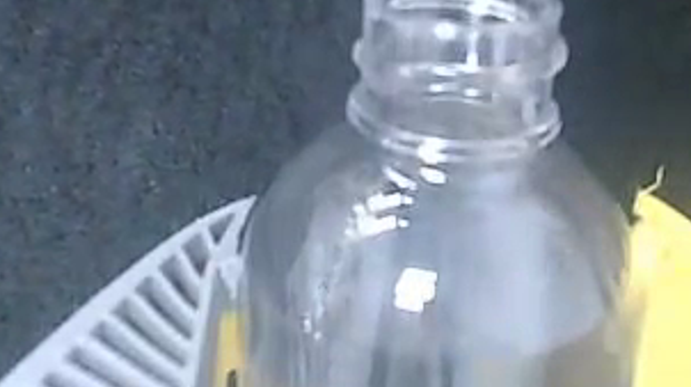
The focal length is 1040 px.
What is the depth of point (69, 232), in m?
0.179
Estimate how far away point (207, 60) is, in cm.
17.4
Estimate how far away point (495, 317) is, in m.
0.105
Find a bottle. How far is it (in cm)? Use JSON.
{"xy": [440, 321], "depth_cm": 10.5}
